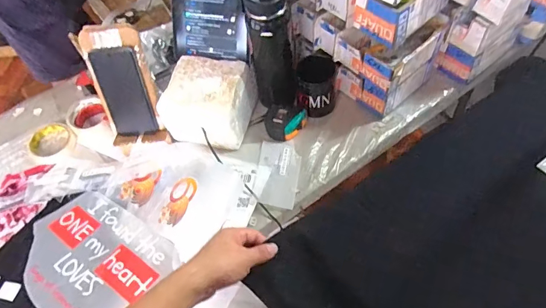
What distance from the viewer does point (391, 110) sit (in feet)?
2.825

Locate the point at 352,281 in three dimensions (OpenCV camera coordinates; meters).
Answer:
(0.106, 0.170, 0.534)

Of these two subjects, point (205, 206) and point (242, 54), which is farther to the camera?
point (242, 54)

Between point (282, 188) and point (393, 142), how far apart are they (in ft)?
0.825

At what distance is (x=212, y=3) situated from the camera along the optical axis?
2.706ft

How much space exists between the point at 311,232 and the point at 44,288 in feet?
1.575

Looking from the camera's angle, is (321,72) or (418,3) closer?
(418,3)

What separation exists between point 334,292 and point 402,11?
458mm

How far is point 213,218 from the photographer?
2.416ft

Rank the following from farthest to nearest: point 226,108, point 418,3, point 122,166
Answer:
point 122,166, point 226,108, point 418,3

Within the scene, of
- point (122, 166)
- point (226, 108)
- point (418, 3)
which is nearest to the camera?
point (418, 3)

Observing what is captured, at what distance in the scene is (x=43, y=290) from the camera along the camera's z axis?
70.3cm

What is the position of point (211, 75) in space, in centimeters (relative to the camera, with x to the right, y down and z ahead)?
(-11.8, -15.1, 80.7)

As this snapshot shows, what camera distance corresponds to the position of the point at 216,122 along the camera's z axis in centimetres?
79.2

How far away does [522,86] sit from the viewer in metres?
0.667

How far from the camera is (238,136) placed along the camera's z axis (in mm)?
822

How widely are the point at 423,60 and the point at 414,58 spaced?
44mm

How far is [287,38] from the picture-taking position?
0.776m

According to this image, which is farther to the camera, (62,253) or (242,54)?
(242,54)

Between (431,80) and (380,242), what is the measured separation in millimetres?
493

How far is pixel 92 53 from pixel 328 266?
55.2 centimetres

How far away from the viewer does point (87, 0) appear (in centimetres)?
132.4

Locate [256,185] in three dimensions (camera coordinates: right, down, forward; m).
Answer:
(-0.030, 0.061, 0.781)
